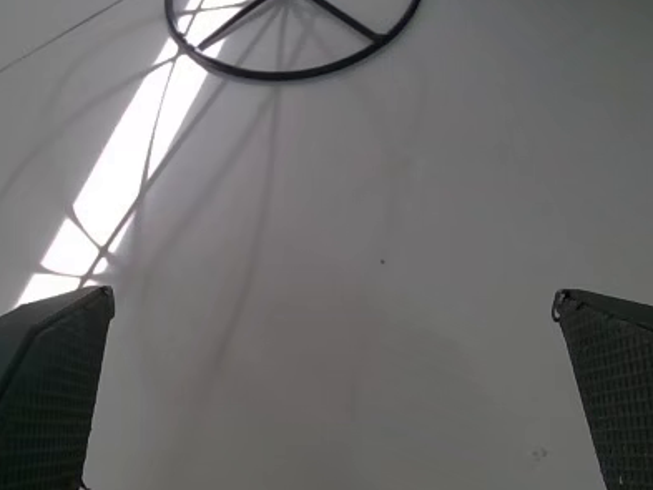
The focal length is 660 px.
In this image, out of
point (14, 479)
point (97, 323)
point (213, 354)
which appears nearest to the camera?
point (14, 479)

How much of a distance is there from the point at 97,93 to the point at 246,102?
60 millimetres

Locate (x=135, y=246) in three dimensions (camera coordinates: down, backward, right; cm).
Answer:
(0.1, -20.6, -6.1)

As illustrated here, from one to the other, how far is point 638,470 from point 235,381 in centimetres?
11.2

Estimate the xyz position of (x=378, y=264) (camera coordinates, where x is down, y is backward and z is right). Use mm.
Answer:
(6, -192, 15)

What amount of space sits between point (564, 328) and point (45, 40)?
242 mm

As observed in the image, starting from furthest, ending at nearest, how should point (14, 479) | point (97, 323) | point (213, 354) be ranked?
point (213, 354), point (97, 323), point (14, 479)

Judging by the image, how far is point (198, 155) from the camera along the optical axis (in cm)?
22.3

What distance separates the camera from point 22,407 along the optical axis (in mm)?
66

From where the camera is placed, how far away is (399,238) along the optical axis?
0.195 m

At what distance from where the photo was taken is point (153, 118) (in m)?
0.234

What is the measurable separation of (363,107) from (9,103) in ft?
0.456

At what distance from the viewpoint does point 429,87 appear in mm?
226

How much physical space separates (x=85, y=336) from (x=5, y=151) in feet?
0.589

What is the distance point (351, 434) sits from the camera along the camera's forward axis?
0.514 feet

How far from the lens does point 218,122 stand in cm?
22.9

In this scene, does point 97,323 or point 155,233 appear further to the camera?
point 155,233

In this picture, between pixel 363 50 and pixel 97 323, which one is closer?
pixel 97 323

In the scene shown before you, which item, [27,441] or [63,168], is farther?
[63,168]

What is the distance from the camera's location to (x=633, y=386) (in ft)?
0.278

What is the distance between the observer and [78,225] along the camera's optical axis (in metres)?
0.215

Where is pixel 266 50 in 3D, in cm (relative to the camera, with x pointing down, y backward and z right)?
(-7.2, -24.3, -2.2)

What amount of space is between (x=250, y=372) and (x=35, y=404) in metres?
0.109
